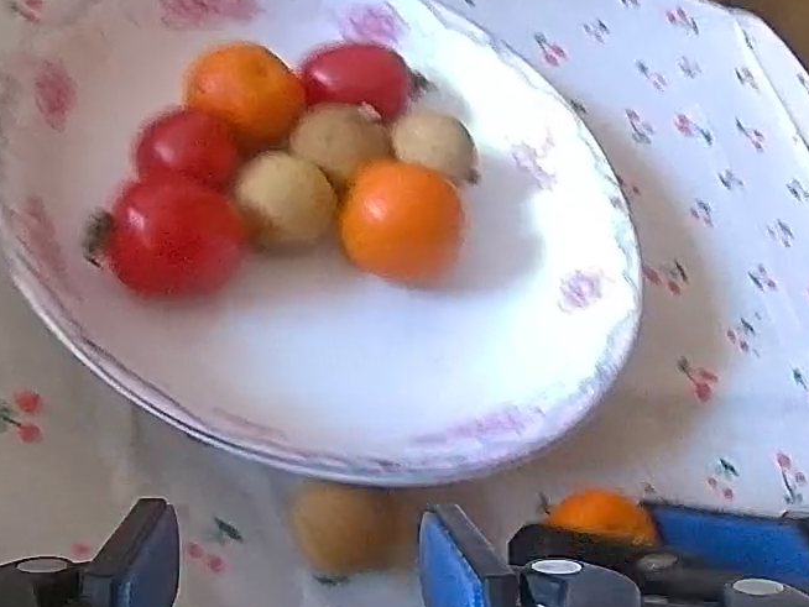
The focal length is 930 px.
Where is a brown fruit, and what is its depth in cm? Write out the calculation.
Position in the image: (343, 528)
Endpoints: (292, 531), (401, 531)
Size in pixels = 401 - 292 = 109 px
Physical size ≈ 2.5 cm
Distance = focal length × physical size / size in pixels = 930 × 2.5 / 109 = 21.3 cm
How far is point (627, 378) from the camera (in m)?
0.273
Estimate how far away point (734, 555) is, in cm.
19.8
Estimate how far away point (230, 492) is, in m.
0.218
